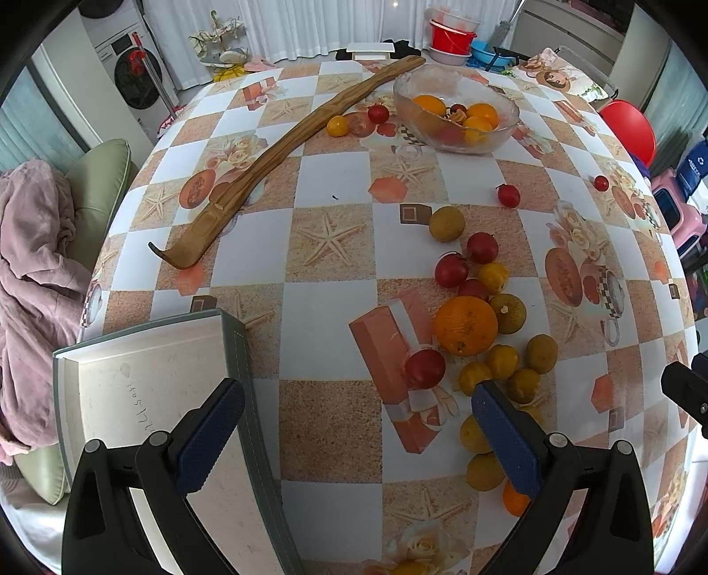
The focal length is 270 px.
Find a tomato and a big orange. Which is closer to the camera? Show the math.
Tomato: pixel (451, 270), depth ≈ 16.5 cm
Big orange: pixel (465, 326), depth ≈ 14.1 cm
Comparison: 14.1 < 16.5
Answer: big orange
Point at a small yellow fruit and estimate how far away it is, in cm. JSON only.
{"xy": [502, 358], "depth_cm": 14.5}
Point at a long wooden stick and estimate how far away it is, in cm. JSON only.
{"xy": [217, 214], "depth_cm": 20.3}
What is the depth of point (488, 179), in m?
0.212
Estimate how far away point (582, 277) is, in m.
0.177
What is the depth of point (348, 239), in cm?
19.5
